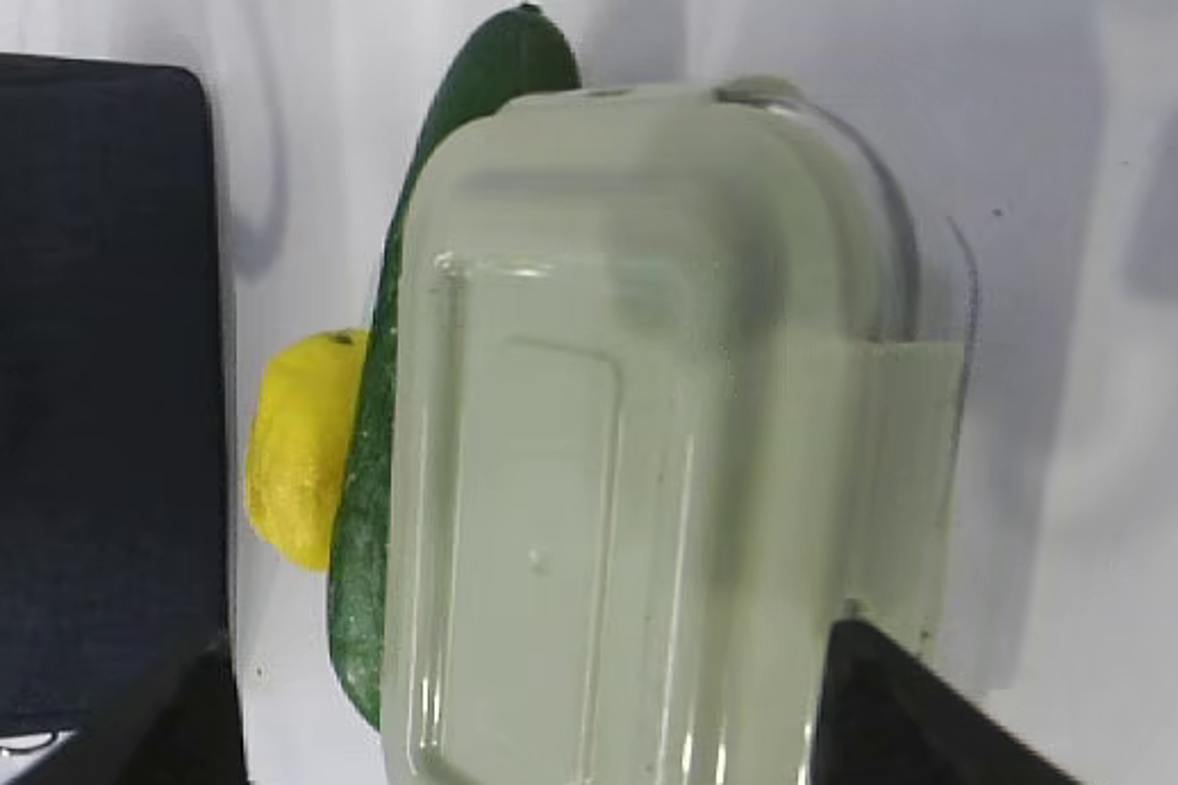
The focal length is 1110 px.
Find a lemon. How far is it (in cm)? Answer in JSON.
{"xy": [312, 381], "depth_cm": 28.1}
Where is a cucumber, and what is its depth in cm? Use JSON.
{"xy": [515, 58], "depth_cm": 23.2}
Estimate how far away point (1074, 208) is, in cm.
17.1
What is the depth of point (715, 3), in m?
0.22
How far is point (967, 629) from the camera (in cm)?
19.0
